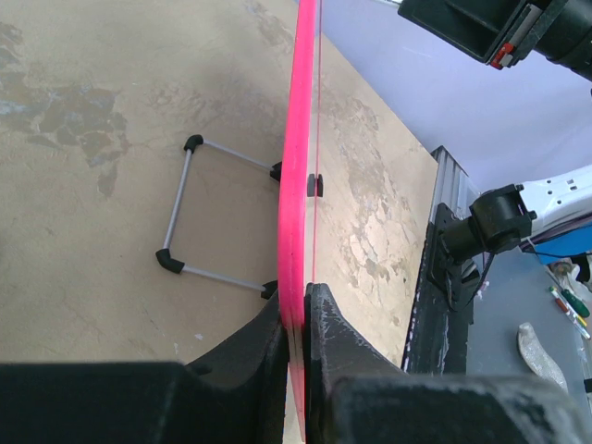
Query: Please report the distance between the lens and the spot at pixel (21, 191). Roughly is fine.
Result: ~30 centimeters
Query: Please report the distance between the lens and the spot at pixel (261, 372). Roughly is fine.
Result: ~7 centimeters
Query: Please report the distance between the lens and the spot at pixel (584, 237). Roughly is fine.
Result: ~77 centimeters
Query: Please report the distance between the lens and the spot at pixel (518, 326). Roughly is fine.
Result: ~70 centimeters
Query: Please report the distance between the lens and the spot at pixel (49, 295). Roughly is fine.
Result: ~28 centimeters
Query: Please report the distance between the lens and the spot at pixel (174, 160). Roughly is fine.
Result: ~40 centimeters
